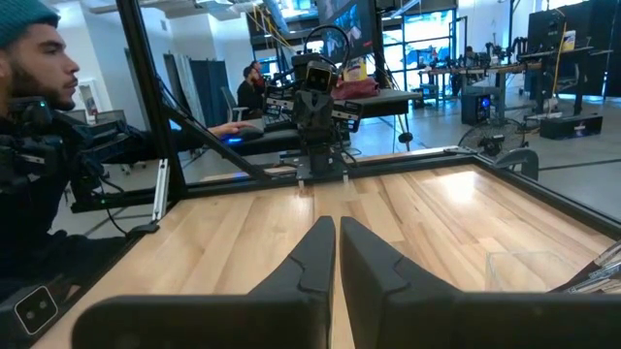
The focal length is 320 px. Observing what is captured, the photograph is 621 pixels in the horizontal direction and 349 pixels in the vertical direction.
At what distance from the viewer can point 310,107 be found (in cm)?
55.8

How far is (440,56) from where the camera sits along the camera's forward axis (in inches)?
180.28

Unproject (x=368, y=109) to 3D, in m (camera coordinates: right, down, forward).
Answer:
(0.200, -0.222, 1.046)

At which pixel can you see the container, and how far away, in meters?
(539, 267), 0.376 meters

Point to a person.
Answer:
(37, 218)

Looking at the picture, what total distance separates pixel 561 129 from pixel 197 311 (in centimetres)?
445.4

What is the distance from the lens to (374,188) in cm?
67.5

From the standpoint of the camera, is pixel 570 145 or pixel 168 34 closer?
pixel 570 145

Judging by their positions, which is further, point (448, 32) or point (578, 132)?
point (448, 32)

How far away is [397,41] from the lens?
4491 mm

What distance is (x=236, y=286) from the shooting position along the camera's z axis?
417 millimetres

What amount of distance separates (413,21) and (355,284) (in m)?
5.145

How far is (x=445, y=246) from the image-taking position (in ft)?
1.441

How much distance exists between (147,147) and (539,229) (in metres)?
0.821

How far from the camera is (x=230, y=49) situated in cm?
482.0

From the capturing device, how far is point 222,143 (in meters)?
0.743

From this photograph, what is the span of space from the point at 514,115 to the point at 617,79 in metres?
1.162

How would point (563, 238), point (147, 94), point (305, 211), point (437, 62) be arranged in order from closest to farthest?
point (563, 238), point (305, 211), point (147, 94), point (437, 62)

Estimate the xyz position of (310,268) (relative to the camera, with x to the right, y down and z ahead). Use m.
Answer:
(0.001, 0.020, 0.068)
